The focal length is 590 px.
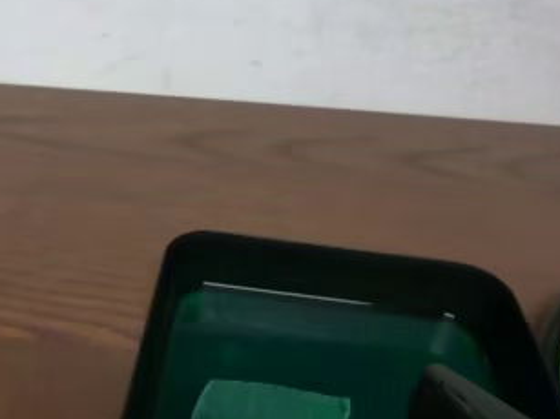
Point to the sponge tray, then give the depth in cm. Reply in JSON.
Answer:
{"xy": [321, 294], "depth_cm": 36.3}

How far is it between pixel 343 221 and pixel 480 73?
269 millimetres

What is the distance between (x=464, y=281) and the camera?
1.145 feet

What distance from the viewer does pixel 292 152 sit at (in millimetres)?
529

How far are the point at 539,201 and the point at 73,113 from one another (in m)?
0.409

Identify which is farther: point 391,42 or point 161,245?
point 391,42

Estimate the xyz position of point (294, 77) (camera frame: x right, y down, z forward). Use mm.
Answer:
(12, -135, 608)

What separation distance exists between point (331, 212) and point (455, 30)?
10.07 inches

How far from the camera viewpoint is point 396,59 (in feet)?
1.985

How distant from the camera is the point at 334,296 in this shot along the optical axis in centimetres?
36.4

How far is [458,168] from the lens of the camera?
1.770 feet

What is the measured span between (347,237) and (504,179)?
0.179 meters

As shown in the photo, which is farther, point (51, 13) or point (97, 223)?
point (51, 13)

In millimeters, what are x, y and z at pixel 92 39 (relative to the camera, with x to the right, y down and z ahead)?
(-189, -172, 570)

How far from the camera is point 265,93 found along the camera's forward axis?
0.615 m

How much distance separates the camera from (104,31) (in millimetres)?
568

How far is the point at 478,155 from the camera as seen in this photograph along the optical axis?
56.5 cm

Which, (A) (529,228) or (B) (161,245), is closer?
(B) (161,245)
